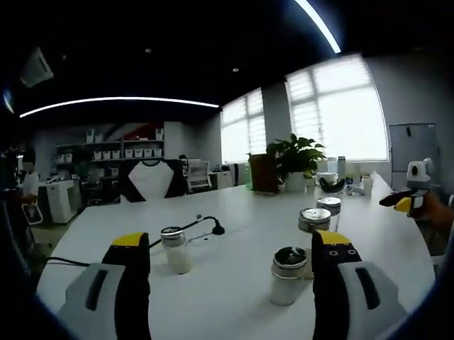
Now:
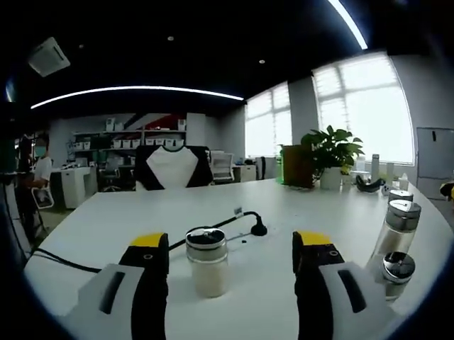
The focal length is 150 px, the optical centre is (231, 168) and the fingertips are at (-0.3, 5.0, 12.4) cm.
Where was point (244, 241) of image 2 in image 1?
[206, 239]
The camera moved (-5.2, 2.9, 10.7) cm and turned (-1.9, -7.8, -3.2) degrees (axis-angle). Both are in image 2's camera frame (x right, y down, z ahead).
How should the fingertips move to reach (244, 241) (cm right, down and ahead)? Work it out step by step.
Match in image 1: (206, 239)
Lens distortion: too large to triangulate
Estimated depth ≈ 27.8 cm
Right of the camera ≈ 2.6 cm
Down from the camera ≈ 15.1 cm
Offset = (right, down, depth) - fingertips = (2.6, 15.1, 27.8) - (-0.3, 5.0, 12.4) = (2.9, 10.1, 15.4) cm
Between the fingers? no
